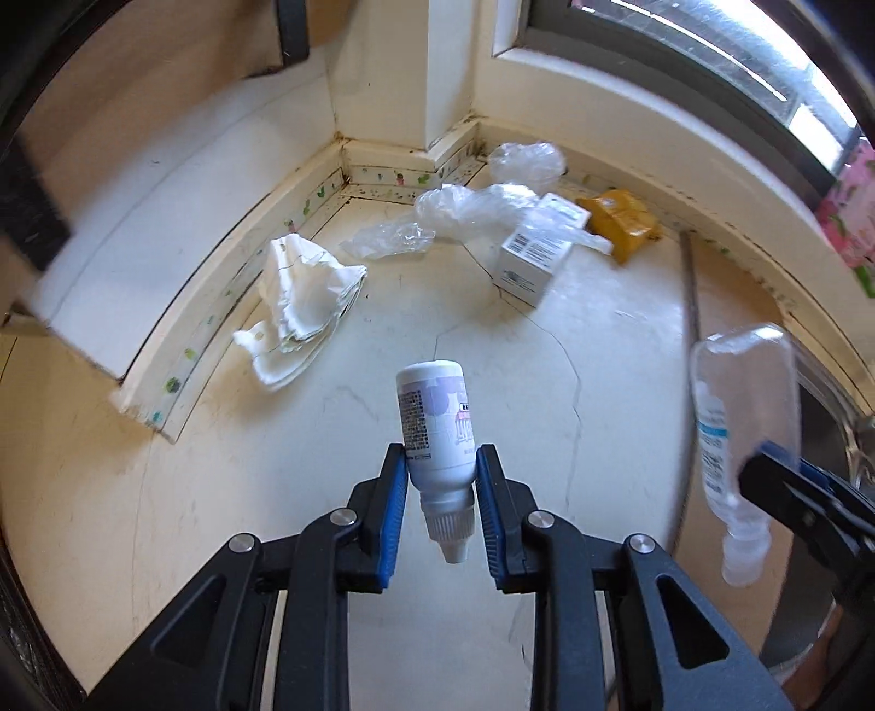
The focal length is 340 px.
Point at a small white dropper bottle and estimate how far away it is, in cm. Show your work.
Position in the image: (435, 427)
Endpoints: (408, 467), (475, 457)
Size in the image = sqrt((475 - 408)^2 + (467 - 457)^2) = 68 px
Physical size ≈ 2.2 cm
Distance from the camera = focal length * physical size / size in the image = 340 * 2.2 / 68 = 11.0 cm
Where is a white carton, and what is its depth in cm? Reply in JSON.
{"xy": [534, 257], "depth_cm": 16.0}
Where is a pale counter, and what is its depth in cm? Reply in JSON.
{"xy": [339, 438], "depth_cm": 14.5}
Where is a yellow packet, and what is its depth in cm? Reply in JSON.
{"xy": [624, 222], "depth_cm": 19.7}
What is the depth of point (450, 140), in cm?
23.3
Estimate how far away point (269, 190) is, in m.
0.203
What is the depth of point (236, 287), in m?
0.181
